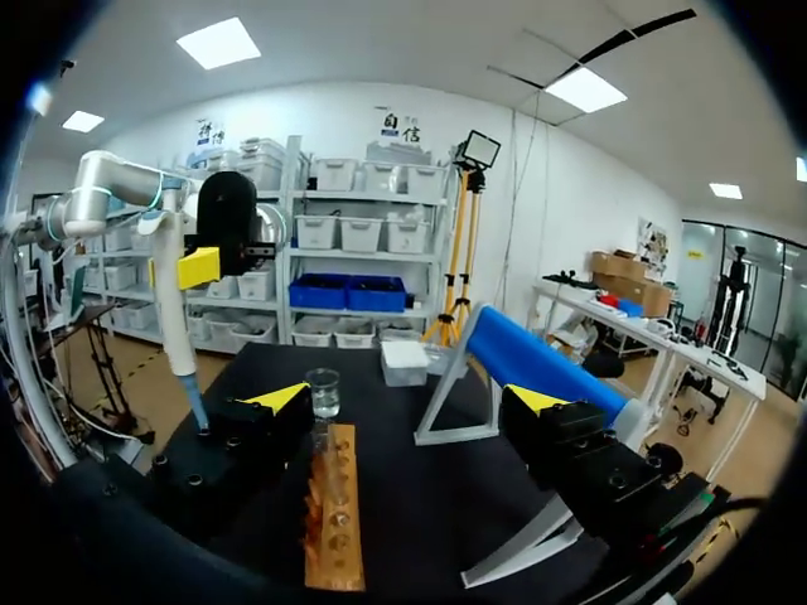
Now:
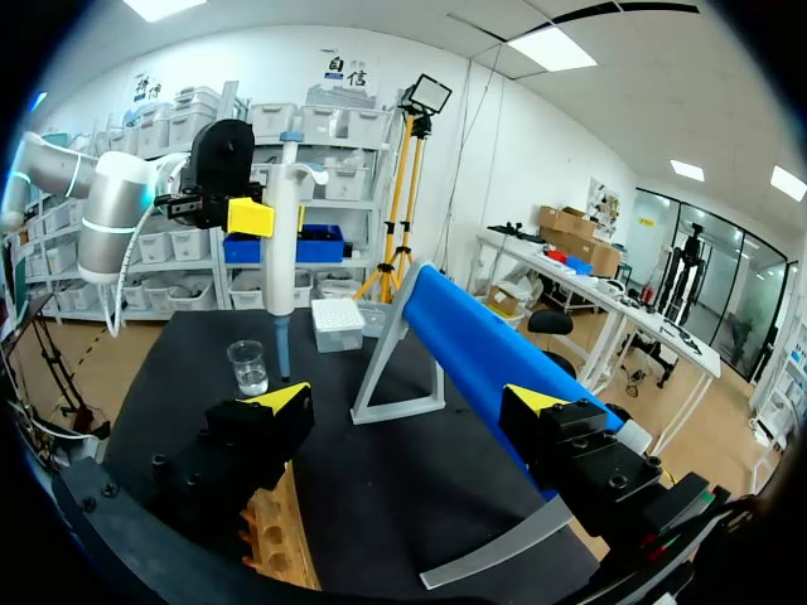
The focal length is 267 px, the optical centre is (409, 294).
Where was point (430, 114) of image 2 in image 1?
[483, 168]
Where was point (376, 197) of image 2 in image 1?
[436, 250]
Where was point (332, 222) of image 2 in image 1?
[394, 274]
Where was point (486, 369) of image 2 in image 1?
[529, 378]
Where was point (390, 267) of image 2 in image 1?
[450, 318]
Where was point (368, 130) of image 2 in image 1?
[427, 186]
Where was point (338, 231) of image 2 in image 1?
[400, 282]
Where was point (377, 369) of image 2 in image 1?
[439, 400]
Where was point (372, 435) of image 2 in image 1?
[431, 455]
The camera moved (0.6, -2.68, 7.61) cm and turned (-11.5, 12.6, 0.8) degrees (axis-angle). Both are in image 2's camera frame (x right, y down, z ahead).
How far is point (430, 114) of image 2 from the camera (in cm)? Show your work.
Match in image 1: (483, 168)
Lens distortion: too large to triangulate
Depth by eye ≈ 150.5 cm
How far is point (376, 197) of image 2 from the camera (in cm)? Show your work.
Match in image 1: (436, 250)
Lens distortion: small
Corrected for the turn = (436, 250) rotated by (11.5, -12.6, -0.8) degrees = (376, 192)
Shift in y = 192 - 197 = -5 px, too small to triangulate
Depth by eye ≈ 204.1 cm
